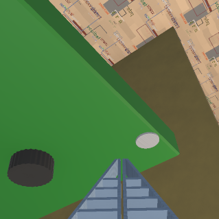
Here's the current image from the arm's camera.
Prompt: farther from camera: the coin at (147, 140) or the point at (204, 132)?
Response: The point at (204, 132).

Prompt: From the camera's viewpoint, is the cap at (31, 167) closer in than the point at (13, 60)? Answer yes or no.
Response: No.

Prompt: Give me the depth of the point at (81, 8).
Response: 84.8 cm.

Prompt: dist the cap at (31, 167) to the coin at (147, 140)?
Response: 9.9 cm.

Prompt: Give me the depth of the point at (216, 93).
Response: 114.2 cm.

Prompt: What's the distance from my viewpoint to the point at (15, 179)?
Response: 23.8 cm.

